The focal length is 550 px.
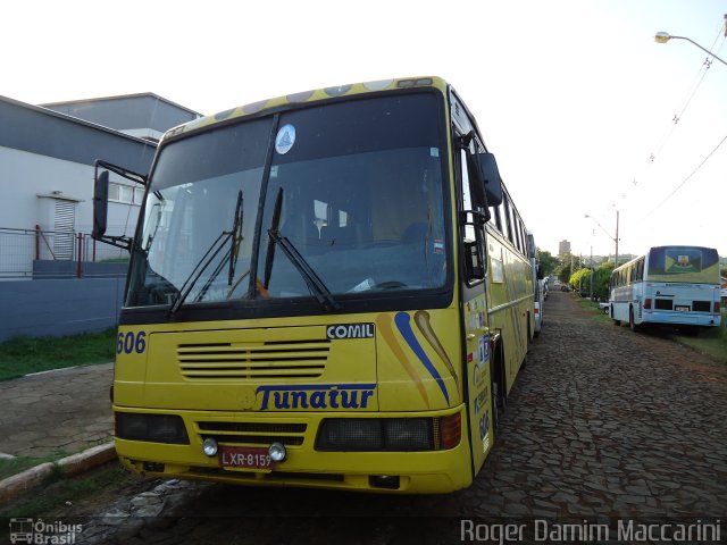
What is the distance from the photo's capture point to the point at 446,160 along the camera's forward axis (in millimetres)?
3416

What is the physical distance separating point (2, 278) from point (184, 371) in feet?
30.0

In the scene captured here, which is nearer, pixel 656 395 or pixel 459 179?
pixel 459 179

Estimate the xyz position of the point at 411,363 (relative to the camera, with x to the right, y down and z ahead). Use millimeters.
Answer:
(269, 510, 3059)

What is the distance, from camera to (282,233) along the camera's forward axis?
3.47m

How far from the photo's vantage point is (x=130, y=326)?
12.3 feet

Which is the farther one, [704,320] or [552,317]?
[552,317]

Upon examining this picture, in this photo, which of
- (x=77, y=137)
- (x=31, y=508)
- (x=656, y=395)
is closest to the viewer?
(x=31, y=508)

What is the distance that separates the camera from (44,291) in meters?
11.1

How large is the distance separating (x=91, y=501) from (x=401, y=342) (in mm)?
3003

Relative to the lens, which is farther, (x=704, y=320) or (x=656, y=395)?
(x=704, y=320)

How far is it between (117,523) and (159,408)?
3.42ft

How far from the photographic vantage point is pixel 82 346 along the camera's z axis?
430 inches

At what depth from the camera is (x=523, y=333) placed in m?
9.45

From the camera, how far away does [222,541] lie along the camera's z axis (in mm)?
3473

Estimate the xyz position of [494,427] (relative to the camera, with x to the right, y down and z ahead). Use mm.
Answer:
(1087, 1285, 4543)

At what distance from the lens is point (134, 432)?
362cm

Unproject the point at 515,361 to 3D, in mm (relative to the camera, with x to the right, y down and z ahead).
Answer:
(2029, 1193, 7332)

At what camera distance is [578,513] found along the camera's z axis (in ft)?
12.9

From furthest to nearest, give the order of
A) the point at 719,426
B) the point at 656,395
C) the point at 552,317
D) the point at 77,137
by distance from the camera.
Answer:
the point at 552,317, the point at 77,137, the point at 656,395, the point at 719,426

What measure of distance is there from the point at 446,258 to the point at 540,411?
4.71 m

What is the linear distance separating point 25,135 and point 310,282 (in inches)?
611

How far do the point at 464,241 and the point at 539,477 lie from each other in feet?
8.10
